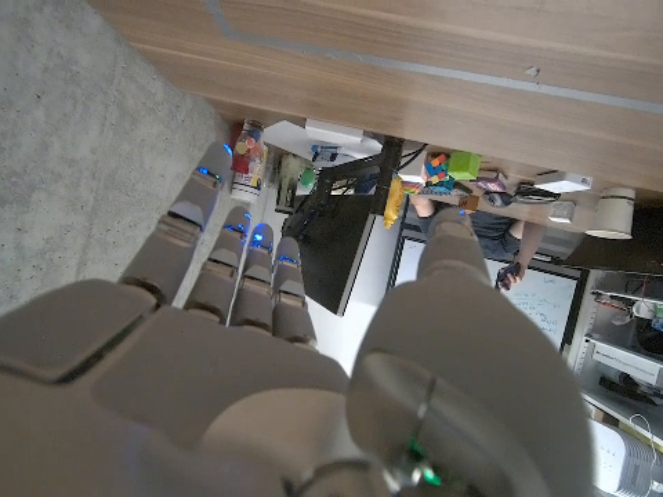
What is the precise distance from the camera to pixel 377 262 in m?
2.317

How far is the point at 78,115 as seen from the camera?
47.9cm

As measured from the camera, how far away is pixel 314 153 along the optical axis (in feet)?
3.579

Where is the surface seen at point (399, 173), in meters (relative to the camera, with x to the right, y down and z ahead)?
(0.191, -0.197, 0.887)

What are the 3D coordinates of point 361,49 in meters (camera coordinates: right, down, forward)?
(0.039, -0.251, 0.426)

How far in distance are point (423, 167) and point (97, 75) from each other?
73.8 cm

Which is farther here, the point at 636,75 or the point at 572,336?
the point at 572,336

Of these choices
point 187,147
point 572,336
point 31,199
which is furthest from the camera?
point 572,336

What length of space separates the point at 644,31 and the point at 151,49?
0.683 m

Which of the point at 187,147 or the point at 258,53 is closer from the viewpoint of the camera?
the point at 258,53

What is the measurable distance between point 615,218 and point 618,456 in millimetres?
1505

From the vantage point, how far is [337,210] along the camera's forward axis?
108.6 cm

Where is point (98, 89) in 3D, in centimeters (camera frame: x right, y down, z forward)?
(-40.2, -25.4, 50.7)

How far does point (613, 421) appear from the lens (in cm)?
178.3

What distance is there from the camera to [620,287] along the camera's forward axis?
2006 millimetres

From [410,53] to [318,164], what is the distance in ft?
2.284

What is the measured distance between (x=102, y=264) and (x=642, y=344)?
2.673 m

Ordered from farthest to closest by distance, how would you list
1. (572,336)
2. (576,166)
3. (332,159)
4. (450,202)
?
(572,336)
(450,202)
(332,159)
(576,166)

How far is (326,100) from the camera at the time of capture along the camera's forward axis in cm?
59.0

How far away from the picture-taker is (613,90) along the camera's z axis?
15.88 inches

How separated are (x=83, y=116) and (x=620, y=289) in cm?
268.9

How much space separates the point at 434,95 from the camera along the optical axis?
49.8cm

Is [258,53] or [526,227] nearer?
[258,53]
